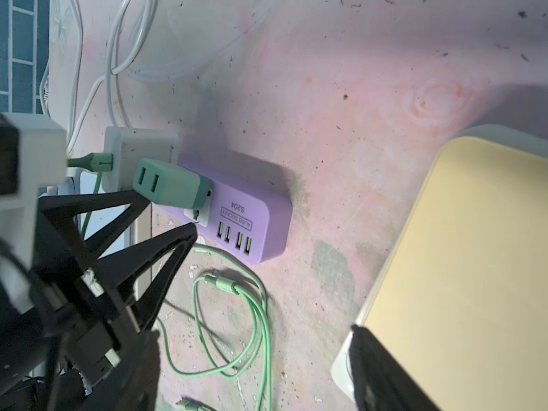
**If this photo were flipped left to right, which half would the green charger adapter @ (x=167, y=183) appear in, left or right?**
Right

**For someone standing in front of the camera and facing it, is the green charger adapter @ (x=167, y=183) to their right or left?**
Right

